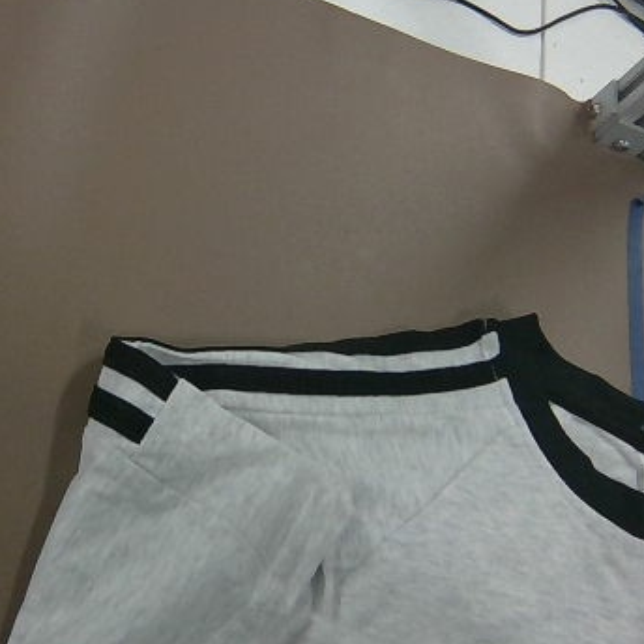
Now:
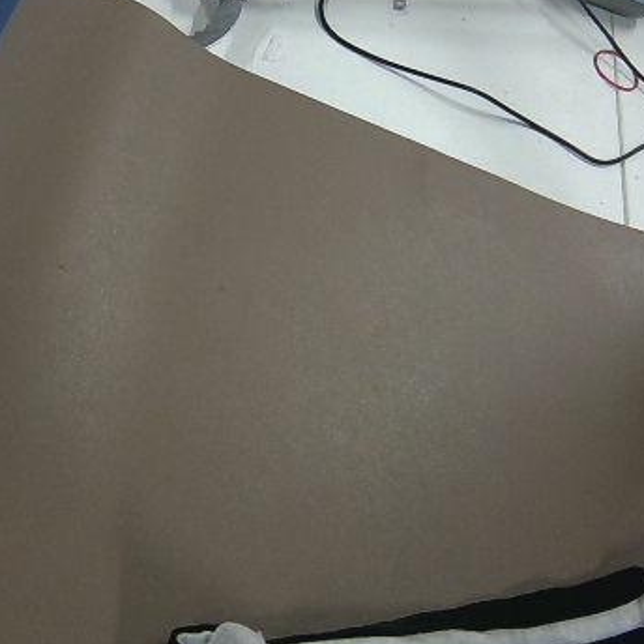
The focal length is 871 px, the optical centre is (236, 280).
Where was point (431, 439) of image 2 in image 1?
[322, 225]
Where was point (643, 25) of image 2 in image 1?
out of view
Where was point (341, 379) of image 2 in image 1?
[251, 180]
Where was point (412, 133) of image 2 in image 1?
[349, 8]
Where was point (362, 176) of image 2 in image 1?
[277, 29]
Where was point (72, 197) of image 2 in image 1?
[38, 43]
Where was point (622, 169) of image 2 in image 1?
[542, 38]
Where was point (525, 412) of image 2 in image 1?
[401, 209]
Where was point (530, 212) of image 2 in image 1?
[422, 58]
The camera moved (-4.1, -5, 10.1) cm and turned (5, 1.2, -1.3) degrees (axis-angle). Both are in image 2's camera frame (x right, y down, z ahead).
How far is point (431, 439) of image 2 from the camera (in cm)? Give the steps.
Same point in image 1: (322, 225)
Lens distortion: small
Without the rotation = (322, 225) rotated by (-5, -1.2, 1.3) degrees = (304, 303)
Parallax in y = 303 − 439 = -136 px
Pixels from centre = 303 − 280 = 23 px
Depth = (focal length × move down − pixels from centre × move ahead) ÷ parallax = (871 × (-5) − 23 × 10.1) ÷ (-136) = (-4355 − 232.3) ÷ (-136) = -4587.3 ÷ (-136) = 33.7 cm
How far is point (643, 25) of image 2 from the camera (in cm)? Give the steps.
Same point in image 1: out of view, so can't triangulate
Depth by eye ≈ 73.8 cm
